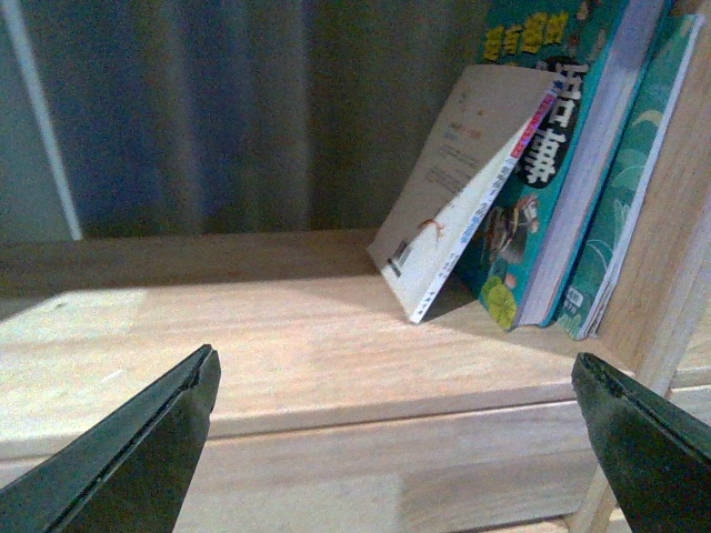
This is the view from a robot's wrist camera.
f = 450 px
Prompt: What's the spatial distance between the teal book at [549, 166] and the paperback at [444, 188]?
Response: about 9.1 cm

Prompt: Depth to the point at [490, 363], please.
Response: about 31.7 cm

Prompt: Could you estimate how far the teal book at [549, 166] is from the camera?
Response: about 31.2 cm

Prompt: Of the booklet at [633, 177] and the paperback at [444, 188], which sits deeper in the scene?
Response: the paperback

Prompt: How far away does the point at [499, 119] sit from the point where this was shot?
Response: about 33.9 cm

